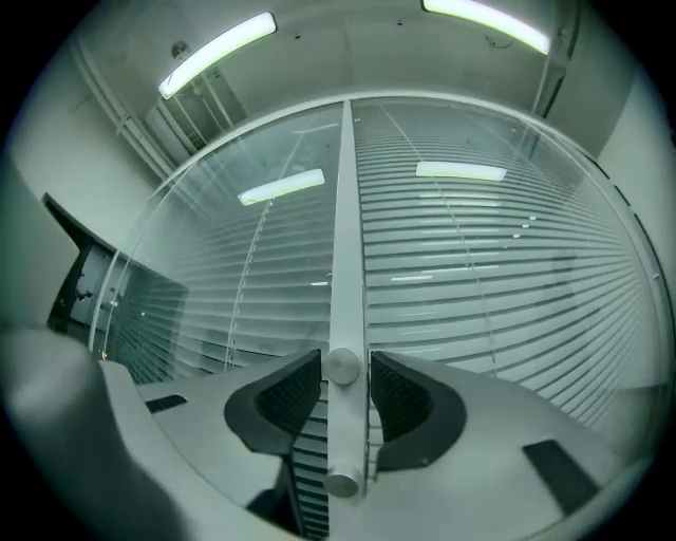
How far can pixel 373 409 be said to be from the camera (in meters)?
0.13

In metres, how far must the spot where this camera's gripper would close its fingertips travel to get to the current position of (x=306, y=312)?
0.09

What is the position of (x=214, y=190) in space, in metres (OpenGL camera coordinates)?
(-0.427, 0.275, -0.428)

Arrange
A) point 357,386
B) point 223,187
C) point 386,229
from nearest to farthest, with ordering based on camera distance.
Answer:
point 357,386 < point 386,229 < point 223,187

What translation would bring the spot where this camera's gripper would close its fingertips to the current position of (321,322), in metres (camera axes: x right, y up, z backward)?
(-0.015, -0.008, -0.077)

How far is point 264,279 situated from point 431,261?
231mm

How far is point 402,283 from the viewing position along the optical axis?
175mm

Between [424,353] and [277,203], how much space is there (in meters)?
0.35

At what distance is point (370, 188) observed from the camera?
0.859 feet

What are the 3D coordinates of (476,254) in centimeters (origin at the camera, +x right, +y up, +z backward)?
(17.9, 2.2, -17.1)

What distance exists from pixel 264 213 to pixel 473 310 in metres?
0.37

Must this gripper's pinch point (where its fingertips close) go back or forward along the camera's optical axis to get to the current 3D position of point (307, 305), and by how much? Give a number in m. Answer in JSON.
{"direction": "forward", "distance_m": 0.089}

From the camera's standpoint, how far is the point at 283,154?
426 mm

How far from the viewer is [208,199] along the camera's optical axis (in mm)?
411

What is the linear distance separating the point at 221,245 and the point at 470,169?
55.2cm

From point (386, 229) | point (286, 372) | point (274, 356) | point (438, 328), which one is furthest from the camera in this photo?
point (386, 229)

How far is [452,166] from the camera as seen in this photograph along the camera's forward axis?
26.2 centimetres

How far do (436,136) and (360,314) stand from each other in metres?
0.54

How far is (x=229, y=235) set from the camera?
0.961 feet

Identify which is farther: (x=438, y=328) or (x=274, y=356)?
(x=274, y=356)

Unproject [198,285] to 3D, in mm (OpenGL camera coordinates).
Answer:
(-279, -29, -252)

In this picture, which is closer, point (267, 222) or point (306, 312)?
point (306, 312)

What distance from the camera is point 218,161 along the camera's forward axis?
2.039 feet

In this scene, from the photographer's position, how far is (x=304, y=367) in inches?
3.38

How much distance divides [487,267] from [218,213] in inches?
22.10

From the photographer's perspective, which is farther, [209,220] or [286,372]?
[209,220]

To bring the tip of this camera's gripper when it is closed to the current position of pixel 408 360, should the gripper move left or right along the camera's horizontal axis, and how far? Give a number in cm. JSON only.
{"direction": "right", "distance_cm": 4.5}
